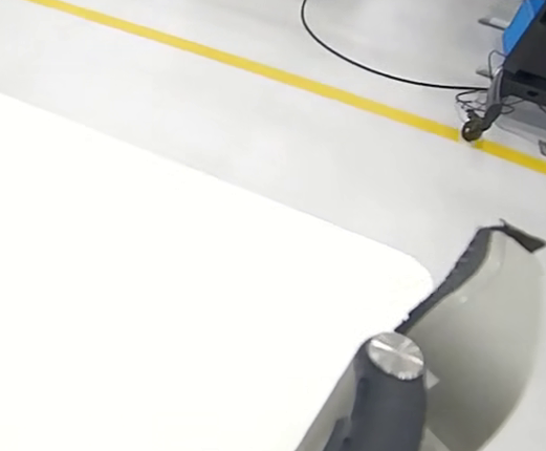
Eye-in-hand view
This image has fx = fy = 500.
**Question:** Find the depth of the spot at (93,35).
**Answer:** 197.3 centimeters.

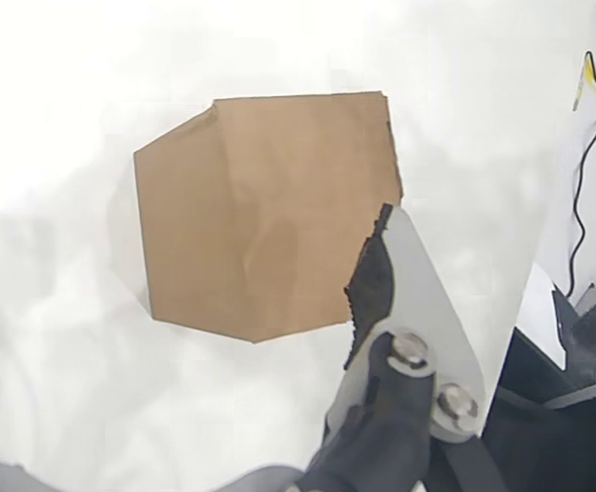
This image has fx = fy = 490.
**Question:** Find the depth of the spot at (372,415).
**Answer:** 8.1 centimeters.

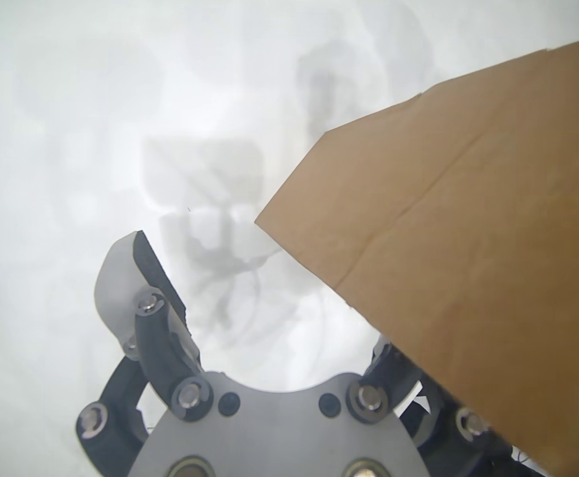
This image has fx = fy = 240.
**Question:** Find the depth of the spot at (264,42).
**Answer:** 13.7 centimeters.

